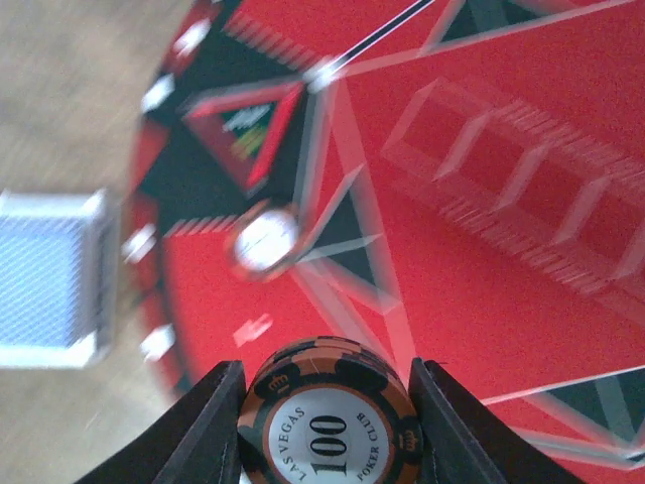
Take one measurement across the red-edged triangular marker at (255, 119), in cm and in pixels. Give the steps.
Actual size: about 6.8 cm
Endpoints: (213, 156), (299, 82)
Size in the image = sqrt((299 - 213)^2 + (156 - 82)^2) = 113 px
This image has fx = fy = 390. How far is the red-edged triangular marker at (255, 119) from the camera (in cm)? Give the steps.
Distance = focal length * actual size / size in the image = 390 * 6.8 / 113 = 23.5 cm
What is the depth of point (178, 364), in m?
0.227
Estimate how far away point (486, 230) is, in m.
0.221
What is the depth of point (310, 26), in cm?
24.0
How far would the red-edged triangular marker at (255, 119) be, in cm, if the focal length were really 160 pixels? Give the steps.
Distance = focal length * actual size / size in the image = 160 * 6.8 / 113 = 9.6 cm
